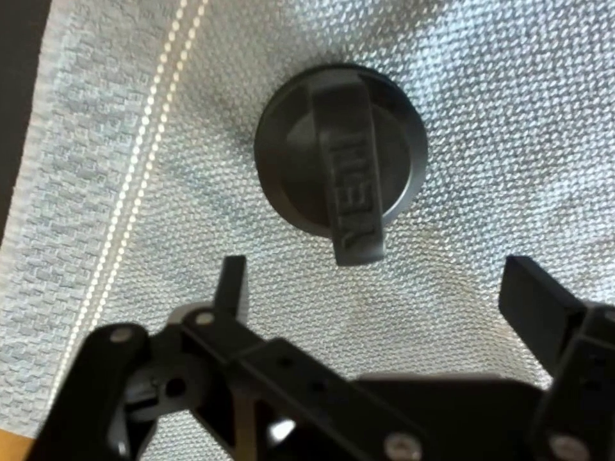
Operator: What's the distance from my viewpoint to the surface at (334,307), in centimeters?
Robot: approximately 28.9 cm
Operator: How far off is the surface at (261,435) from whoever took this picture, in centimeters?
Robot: approximately 10.1 cm
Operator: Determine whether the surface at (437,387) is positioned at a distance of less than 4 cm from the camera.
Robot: no
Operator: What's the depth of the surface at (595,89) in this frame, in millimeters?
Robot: approximately 241 mm
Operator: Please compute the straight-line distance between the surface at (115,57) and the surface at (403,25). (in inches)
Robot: approximately 5.5 in
